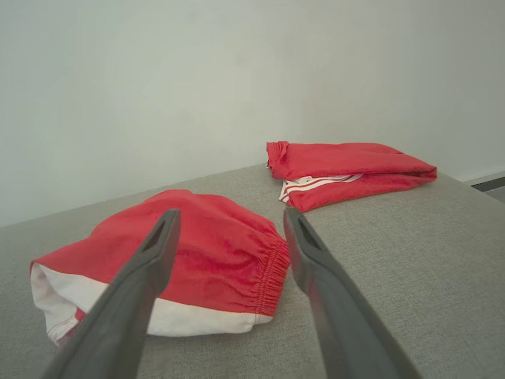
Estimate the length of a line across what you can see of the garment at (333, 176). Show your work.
Real size ≈ 21.2 cm
Edge pixels: (272, 175), (435, 179)
Size in the image = √((435 − 272)² + (179 − 175)²) = 163 px
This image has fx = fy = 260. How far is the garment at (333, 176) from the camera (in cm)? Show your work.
Depth = focal length × real size / size in the image = 260 × 21.2 / 163 = 33.8 cm
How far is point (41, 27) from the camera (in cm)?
47.5
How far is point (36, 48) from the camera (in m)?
0.489
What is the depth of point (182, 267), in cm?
20.2
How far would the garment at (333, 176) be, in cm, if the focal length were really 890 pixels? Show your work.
Depth = focal length × real size / size in the image = 890 × 21.2 / 163 = 115.8 cm
